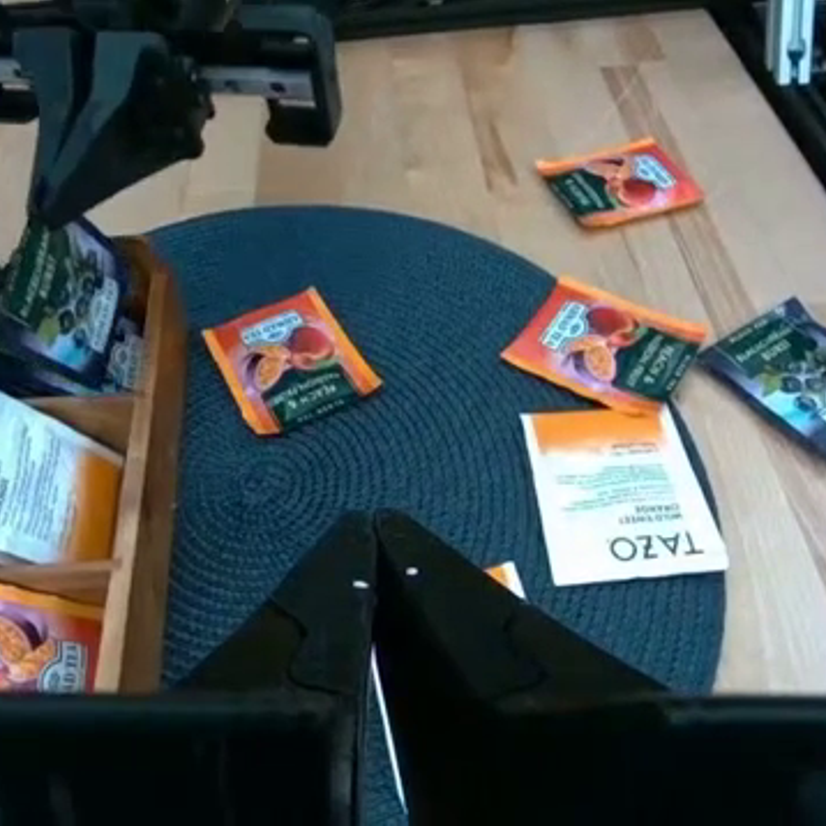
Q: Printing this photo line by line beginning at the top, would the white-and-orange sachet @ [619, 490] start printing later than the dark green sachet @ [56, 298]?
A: Yes.
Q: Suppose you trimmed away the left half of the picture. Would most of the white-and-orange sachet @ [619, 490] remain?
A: Yes.
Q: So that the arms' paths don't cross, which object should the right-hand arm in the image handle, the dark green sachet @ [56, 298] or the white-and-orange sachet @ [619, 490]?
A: The white-and-orange sachet.
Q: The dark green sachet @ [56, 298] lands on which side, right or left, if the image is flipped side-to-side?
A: Right.
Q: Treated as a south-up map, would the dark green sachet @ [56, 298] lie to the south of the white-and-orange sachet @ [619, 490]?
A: Yes.
